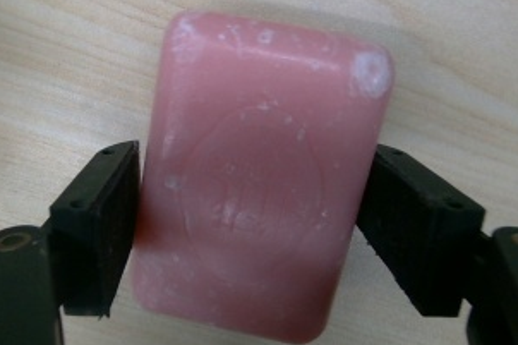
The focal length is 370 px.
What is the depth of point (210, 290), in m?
0.080
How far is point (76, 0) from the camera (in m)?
0.110
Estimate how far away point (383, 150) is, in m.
0.097
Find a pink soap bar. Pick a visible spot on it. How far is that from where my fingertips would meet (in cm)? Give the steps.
Where the fingertips would meet: at (245, 165), depth ~ 11.2 cm
Pink soap bar: at (263, 170), depth ~ 7.3 cm
Ahead = object depth - fingertip depth = 7.3 - 11.2 = -3.9 cm
Right of the fingertips ~ 0.0 cm
Down from the fingertips ~ -0.1 cm
Total distance = sqrt(ahead**2 + right**2 + down**2) = sqrt((-3.9)**2 + 0.0**2 + (-0.1)**2) = 3.9 cm
